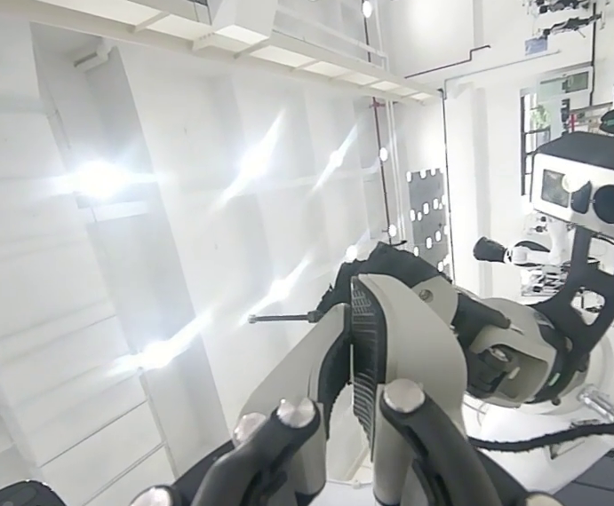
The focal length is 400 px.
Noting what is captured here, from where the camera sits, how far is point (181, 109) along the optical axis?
441.2cm

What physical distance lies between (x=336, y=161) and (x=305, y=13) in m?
2.020

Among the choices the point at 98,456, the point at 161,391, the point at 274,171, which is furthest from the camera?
the point at 274,171

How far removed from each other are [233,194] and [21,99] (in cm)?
205.7

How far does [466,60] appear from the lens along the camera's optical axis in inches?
262.23

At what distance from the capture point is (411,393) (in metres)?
0.091

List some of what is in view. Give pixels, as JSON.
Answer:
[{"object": "zip tie", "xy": [279, 319]}]

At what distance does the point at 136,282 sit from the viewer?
4.021 metres

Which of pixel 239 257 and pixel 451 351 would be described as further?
pixel 239 257

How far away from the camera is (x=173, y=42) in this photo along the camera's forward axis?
385.1 centimetres

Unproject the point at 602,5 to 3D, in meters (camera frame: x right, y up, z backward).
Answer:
(4.137, 3.390, -5.534)

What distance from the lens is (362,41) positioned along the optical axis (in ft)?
21.937

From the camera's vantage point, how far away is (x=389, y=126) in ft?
24.988

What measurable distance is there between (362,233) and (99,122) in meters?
4.382

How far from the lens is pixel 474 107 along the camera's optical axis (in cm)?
688.7

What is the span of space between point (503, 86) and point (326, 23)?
308.7 cm

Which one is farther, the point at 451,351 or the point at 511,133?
the point at 511,133

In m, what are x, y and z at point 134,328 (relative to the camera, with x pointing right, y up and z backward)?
(-1.629, -0.763, -3.940)
